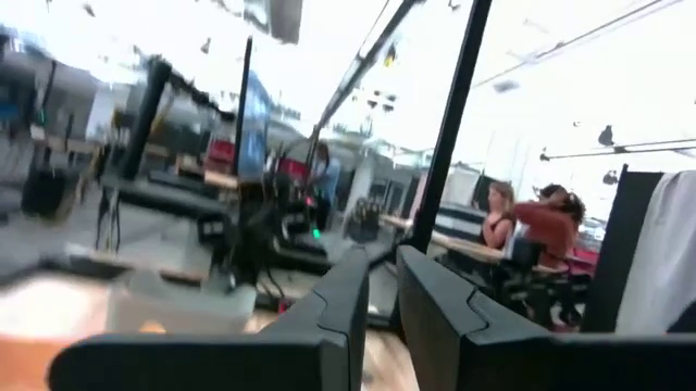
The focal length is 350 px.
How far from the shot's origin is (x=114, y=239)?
43.71 inches

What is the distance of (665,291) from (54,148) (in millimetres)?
4823

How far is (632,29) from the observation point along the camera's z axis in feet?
10.00

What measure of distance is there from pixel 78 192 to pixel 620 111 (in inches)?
213.15

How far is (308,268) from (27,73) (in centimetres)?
377.0

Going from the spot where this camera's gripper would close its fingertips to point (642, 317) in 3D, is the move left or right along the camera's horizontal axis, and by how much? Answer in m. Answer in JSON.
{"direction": "right", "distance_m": 1.457}

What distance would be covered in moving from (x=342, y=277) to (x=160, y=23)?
14.115ft

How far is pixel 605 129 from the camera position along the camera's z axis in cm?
356.0

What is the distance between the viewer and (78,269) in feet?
2.16

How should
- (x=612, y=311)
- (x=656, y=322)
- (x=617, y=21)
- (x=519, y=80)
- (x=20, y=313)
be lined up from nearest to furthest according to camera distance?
(x=20, y=313) → (x=656, y=322) → (x=612, y=311) → (x=617, y=21) → (x=519, y=80)

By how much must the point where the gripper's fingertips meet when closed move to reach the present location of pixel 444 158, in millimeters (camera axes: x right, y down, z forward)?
(197, -109, 676)

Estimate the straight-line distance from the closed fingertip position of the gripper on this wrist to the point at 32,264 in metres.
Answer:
0.78

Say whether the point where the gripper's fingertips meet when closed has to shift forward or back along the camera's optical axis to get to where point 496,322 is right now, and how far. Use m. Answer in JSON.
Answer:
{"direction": "back", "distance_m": 0.048}

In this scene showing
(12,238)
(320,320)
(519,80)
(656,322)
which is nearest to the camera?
(320,320)

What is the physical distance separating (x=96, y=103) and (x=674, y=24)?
5251mm

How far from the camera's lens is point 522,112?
3.97m

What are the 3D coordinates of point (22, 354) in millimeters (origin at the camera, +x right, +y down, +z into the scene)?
(-343, 163, 365)

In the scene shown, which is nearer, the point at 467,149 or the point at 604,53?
the point at 604,53

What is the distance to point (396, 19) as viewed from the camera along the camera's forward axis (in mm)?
3619

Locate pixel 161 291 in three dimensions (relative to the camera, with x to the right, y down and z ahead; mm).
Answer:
(-320, 158, 591)

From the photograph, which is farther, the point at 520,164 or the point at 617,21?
the point at 520,164

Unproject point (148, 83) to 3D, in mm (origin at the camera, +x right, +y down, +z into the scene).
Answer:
(-601, -343, 1036)

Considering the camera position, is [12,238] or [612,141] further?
[612,141]

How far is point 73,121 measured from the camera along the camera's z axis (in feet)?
11.26

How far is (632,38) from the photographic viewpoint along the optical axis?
3.08 m

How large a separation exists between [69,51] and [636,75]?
535.3cm

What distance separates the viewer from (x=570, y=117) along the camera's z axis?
3.75 metres
